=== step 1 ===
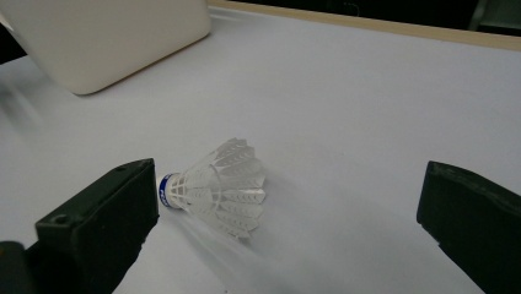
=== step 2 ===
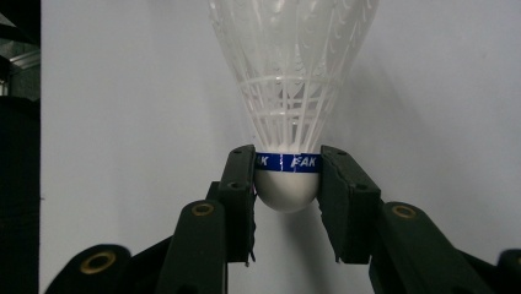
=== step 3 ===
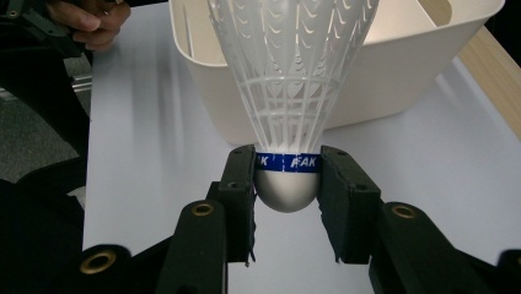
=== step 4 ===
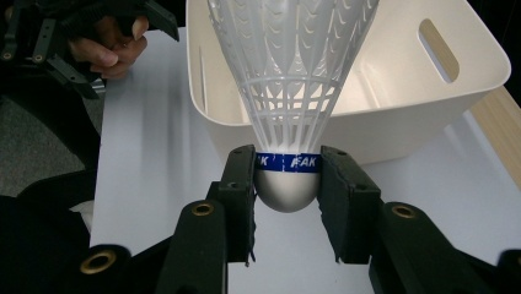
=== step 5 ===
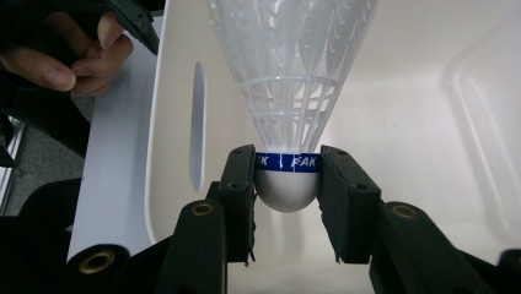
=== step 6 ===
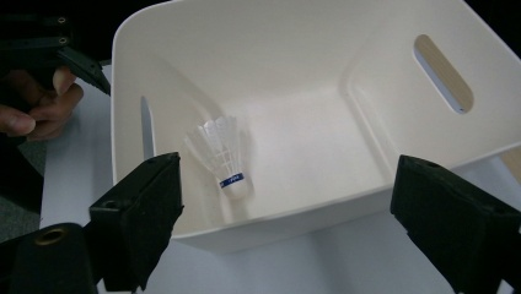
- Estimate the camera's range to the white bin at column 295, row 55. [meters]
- around 0.297 metres
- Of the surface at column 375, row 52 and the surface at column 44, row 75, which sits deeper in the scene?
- the surface at column 375, row 52
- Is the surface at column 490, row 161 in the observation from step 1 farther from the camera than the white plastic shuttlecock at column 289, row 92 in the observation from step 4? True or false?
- true
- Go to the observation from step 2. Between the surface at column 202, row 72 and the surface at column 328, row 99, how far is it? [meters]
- around 0.105 metres
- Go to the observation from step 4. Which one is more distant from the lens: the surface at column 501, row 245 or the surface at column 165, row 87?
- the surface at column 165, row 87
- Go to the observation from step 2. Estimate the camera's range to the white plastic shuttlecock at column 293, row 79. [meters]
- around 0.082 metres
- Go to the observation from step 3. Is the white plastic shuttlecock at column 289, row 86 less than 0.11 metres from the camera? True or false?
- true
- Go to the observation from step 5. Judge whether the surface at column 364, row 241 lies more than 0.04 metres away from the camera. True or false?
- true
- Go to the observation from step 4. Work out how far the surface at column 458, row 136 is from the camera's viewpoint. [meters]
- around 0.355 metres
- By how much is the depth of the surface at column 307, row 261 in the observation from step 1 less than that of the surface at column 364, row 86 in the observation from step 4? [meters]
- 0.225 metres
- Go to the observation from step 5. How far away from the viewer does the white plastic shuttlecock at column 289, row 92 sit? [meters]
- around 0.082 metres
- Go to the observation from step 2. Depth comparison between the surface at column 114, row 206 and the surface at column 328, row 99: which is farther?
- the surface at column 114, row 206
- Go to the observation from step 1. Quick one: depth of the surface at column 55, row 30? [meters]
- around 0.291 metres
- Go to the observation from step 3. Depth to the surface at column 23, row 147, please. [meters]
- around 1.095 metres
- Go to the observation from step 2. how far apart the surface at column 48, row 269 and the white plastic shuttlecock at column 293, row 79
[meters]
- around 0.167 metres
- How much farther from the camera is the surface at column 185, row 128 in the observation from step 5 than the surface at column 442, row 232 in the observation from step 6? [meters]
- 0.063 metres
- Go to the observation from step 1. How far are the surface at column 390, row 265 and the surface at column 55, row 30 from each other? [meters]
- around 0.383 metres
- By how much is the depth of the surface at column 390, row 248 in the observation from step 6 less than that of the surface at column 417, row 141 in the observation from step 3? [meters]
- 0.057 metres
